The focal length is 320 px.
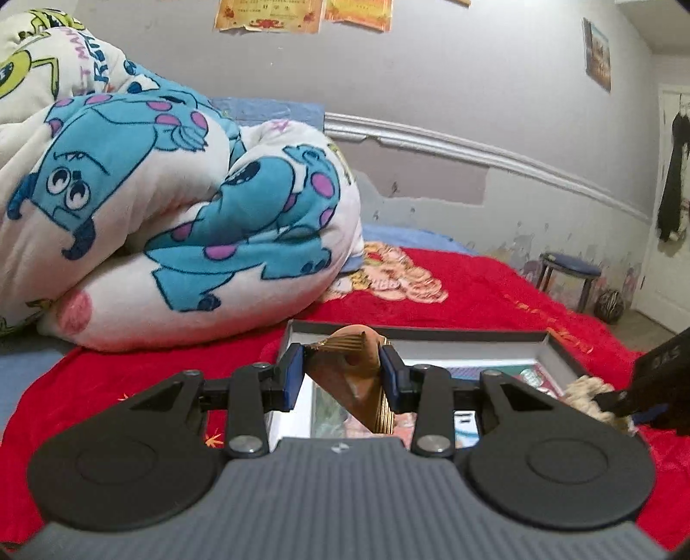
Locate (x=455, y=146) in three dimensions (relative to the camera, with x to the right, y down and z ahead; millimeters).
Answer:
(461, -515, 1168)

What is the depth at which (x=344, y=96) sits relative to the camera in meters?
1.021

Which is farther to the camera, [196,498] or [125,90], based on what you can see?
[125,90]

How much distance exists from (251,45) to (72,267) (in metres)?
1.018

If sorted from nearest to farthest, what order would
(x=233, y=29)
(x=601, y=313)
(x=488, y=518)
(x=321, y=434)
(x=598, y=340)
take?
1. (x=488, y=518)
2. (x=321, y=434)
3. (x=598, y=340)
4. (x=233, y=29)
5. (x=601, y=313)

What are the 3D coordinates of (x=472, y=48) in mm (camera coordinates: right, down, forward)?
(555, -959, 1032)

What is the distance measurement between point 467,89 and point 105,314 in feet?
4.543

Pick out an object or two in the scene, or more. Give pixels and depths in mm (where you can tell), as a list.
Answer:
- brown crinkled snack packet (352, 371): 132 mm
- scrunchie (588, 394)

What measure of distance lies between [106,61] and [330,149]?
42.0cm

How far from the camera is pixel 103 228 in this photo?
0.828 ft

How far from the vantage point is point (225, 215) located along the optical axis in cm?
32.7

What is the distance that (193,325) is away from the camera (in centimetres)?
30.0

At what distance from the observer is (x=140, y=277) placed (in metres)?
0.287

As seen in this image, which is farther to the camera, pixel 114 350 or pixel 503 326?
pixel 503 326

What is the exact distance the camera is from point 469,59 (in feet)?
3.444

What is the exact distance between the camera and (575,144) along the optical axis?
1299 millimetres

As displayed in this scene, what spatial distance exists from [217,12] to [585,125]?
1.888 m

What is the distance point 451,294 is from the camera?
1.697ft
